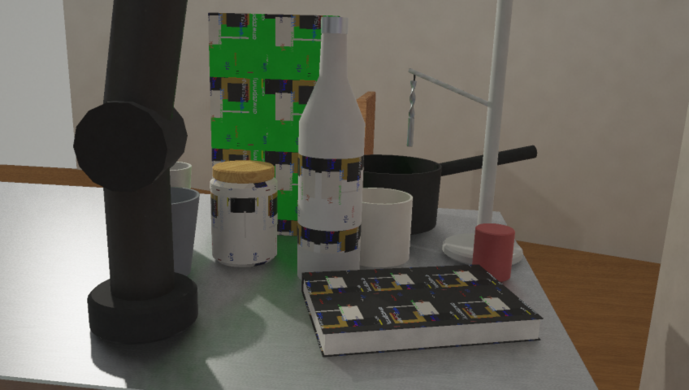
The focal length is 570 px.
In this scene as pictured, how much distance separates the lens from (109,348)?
507 millimetres

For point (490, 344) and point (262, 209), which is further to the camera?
point (262, 209)

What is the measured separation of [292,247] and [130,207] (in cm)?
31.5

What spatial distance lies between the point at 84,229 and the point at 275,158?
0.999ft

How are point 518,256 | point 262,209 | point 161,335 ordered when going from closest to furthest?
point 161,335
point 262,209
point 518,256

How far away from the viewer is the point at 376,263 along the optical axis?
0.72 meters

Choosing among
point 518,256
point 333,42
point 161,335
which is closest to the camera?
point 161,335

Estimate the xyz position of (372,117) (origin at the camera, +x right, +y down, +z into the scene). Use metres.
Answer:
(0.112, -0.310, 2.265)

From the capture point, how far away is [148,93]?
1.583 feet

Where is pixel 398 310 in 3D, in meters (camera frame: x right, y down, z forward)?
(0.052, 0.112, 0.547)

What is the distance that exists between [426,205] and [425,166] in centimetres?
11.6

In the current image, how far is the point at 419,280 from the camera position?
24.50 inches

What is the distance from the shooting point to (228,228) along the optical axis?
0.69 meters

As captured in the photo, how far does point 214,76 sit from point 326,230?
301 millimetres

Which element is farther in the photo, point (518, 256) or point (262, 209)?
point (518, 256)

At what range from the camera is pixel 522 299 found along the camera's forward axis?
0.64 m

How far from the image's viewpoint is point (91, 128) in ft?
1.55

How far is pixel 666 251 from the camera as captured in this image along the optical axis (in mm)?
988

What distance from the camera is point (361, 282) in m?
0.61

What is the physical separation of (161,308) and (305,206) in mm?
202

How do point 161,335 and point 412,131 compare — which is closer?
point 161,335

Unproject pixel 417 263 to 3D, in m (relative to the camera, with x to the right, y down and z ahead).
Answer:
(0.095, 0.090, 0.740)

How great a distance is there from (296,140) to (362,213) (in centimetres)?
16.2
